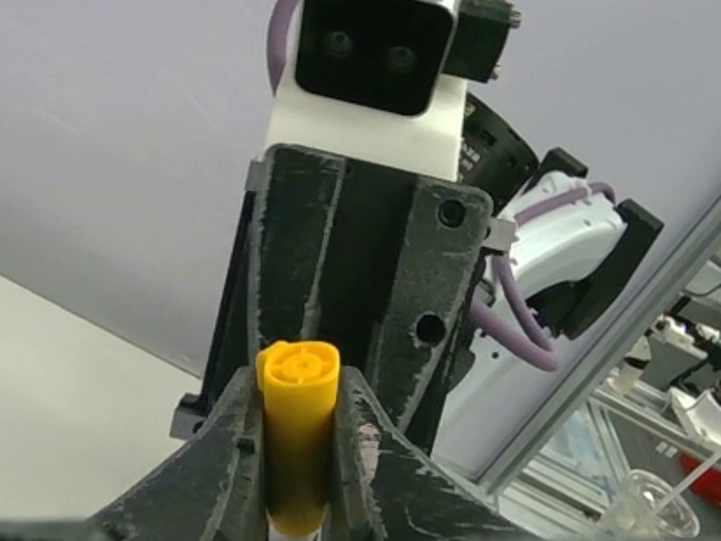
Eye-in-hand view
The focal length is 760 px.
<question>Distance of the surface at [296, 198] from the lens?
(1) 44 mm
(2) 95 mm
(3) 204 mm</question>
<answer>3</answer>
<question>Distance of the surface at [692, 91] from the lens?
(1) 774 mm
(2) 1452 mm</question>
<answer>1</answer>
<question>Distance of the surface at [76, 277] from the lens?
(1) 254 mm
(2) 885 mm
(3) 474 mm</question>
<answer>2</answer>
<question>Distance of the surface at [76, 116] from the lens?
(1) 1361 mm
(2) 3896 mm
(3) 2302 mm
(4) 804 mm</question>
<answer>4</answer>
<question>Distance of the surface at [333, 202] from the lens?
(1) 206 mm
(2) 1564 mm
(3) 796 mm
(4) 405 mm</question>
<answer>1</answer>
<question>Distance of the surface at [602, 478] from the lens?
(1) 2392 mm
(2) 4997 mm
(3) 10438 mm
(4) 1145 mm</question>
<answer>4</answer>
